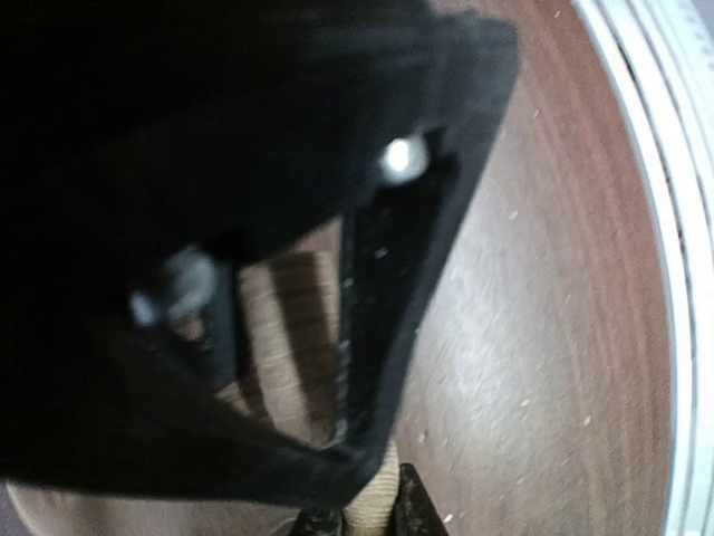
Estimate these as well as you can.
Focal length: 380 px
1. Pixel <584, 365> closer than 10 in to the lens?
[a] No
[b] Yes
b
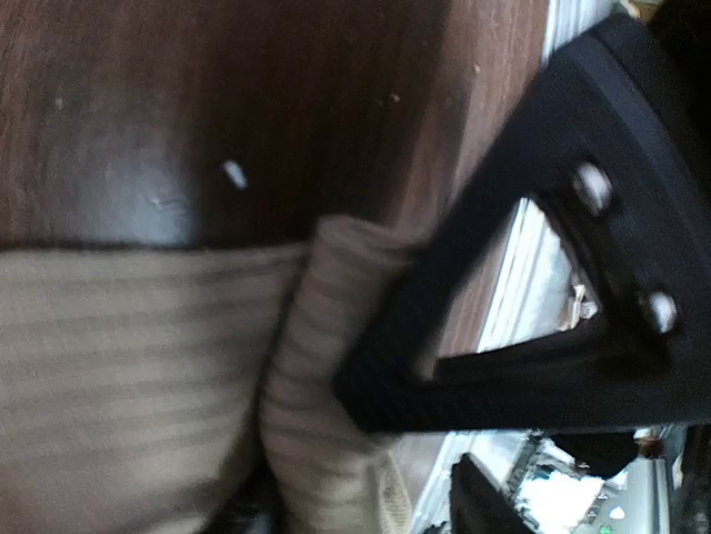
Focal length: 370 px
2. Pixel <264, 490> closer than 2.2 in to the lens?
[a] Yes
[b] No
b
